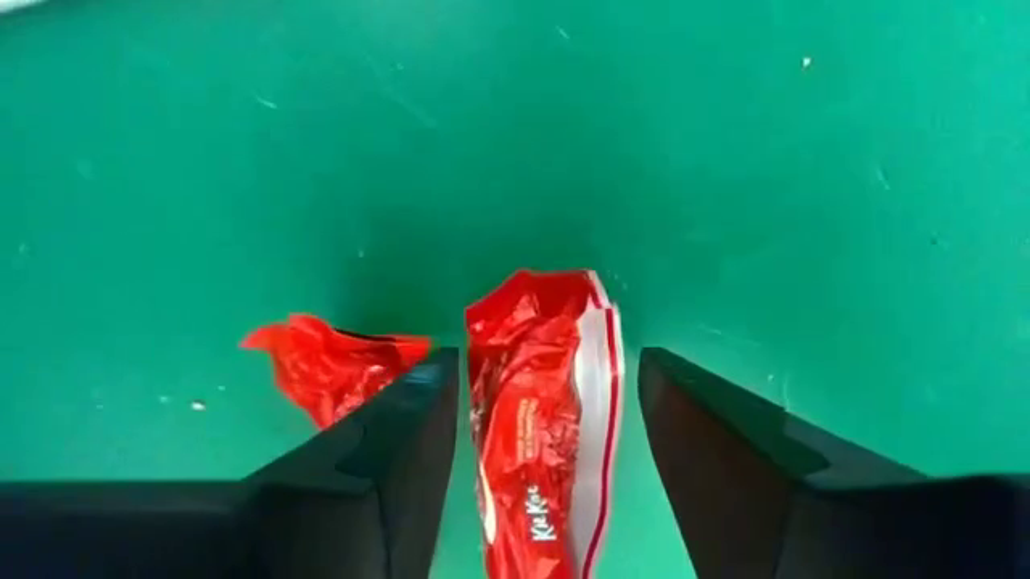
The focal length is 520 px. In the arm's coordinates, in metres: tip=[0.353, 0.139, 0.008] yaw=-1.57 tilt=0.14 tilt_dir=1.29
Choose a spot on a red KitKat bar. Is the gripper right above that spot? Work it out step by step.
Red KitKat bar: pixel (539, 409)
Spot straight below the gripper: (563, 375)
Gap right in the image ≈ -0.004 m
Gap up in the image ≈ -0.001 m
Image right, in the arm's axes = (cos(yaw), sin(yaw)) = (cos(-1.57), sin(-1.57)) = (0.001, -1.000)
Image up, in the arm's axes = (-sin(yaw), cos(yaw)) = (1.000, 0.001)
Move = gap right × image right + gap up × image up = -0.004 × (0.001, -1.000) + (-0.001) × (1.000, 0.001) = (-0.001, 0.004) m
Goal = tip + move = (0.353, 0.139) + (-0.001, 0.004) = (0.352, 0.143) m
Length of the move = √((-0.001)² + 0.004²) = 0.004 m
Lined up (within 0.02 m)? 0.004 < 0.02, so yes
